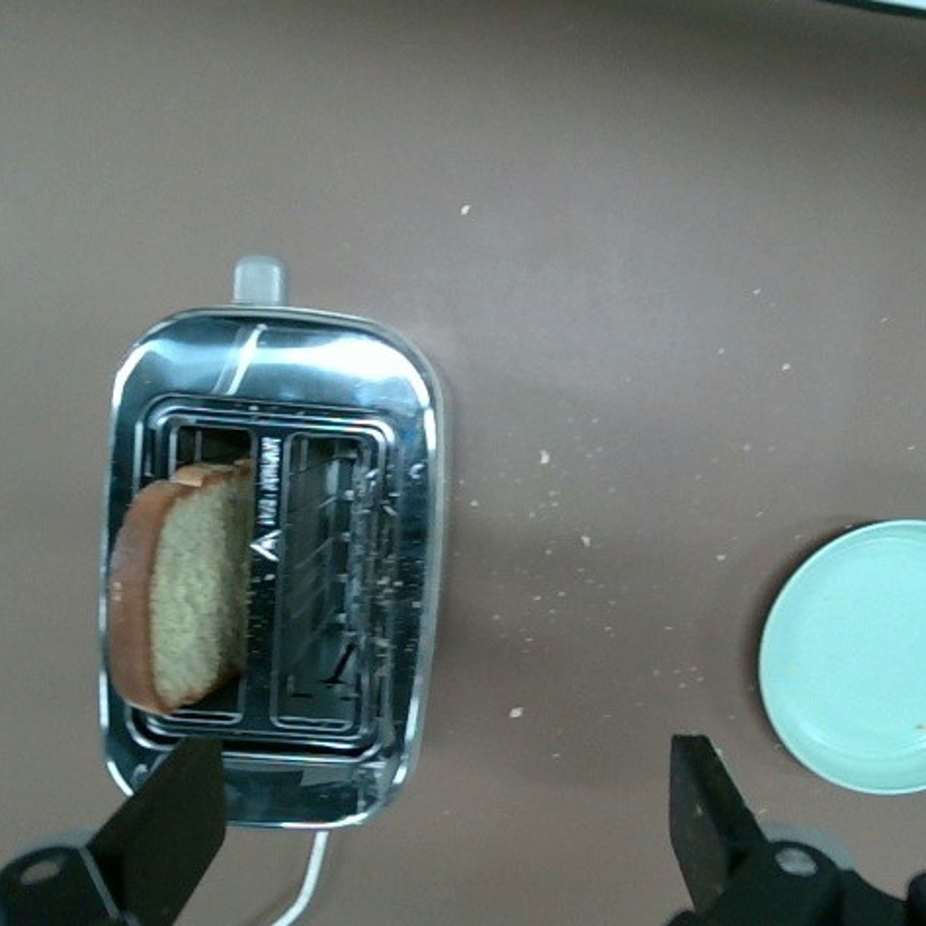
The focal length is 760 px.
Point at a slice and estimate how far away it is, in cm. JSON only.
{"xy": [180, 563], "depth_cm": 32.1}
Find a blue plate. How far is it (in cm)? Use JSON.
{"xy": [901, 637], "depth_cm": 54.5}
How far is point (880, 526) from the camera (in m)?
0.520
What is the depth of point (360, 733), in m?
0.356
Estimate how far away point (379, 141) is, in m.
0.508
